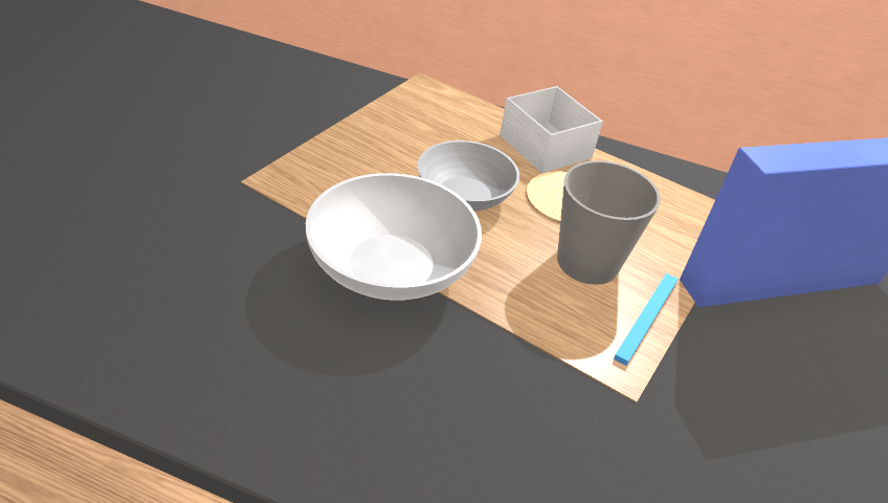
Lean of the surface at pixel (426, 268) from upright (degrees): 89
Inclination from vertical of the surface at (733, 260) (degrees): 0
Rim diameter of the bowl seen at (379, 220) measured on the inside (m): 0.153
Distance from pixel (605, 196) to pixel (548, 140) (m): 0.124
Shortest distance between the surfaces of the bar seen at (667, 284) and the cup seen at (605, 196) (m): 0.039
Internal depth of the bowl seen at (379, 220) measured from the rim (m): 0.046
